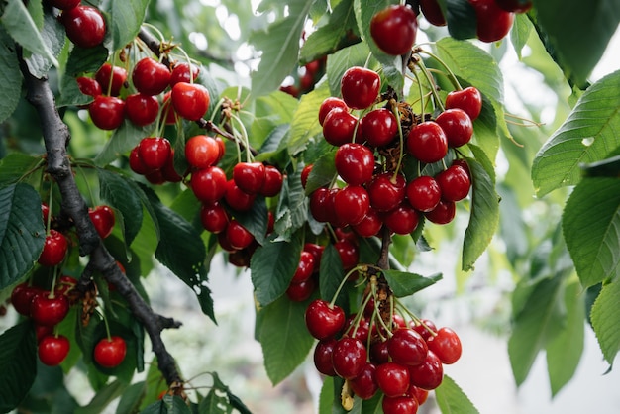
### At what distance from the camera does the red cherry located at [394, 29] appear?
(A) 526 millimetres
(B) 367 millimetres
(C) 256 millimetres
B

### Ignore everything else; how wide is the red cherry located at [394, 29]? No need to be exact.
21 millimetres.

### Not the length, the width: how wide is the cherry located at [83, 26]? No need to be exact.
21 millimetres.

